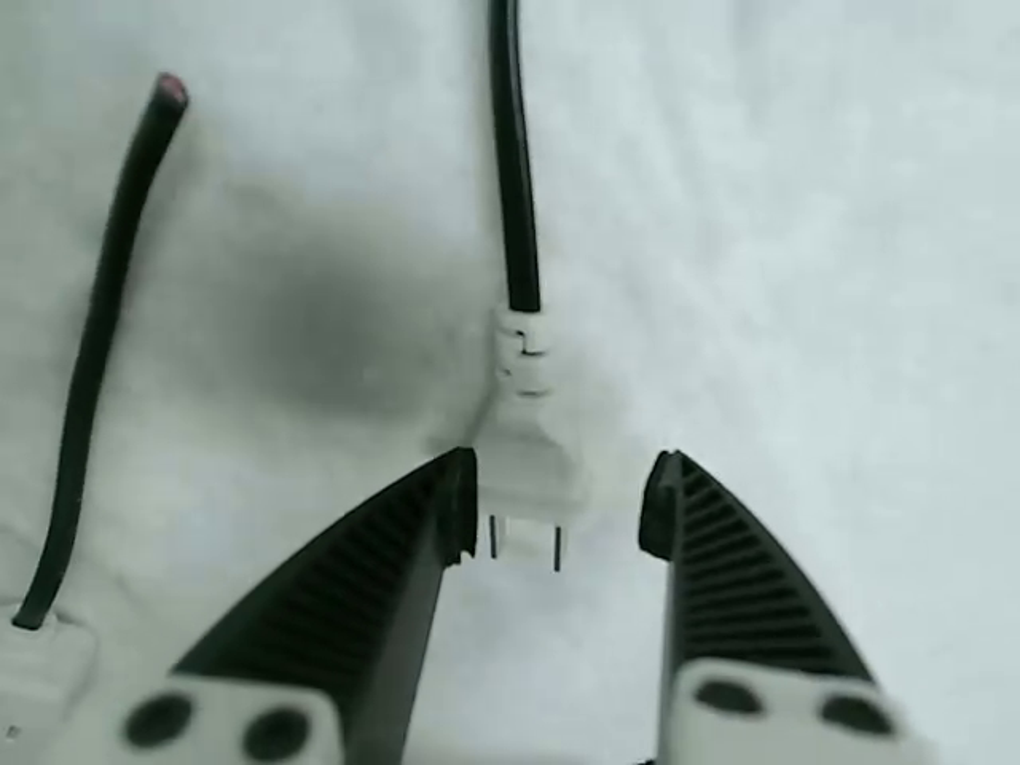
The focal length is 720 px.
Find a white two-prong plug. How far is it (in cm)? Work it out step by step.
Location: (526, 442)
Edges: (474, 444), (575, 434)
Span in pixels = √((575 - 474)² + (444 - 434)²) = 101 px
True span ≈ 1.8 cm
Depth = focal length × true span / span in pixels = 720 × 1.8 / 101 = 12.8 cm
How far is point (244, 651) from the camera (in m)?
0.085
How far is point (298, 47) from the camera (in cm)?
9.2
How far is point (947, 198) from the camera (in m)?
0.101
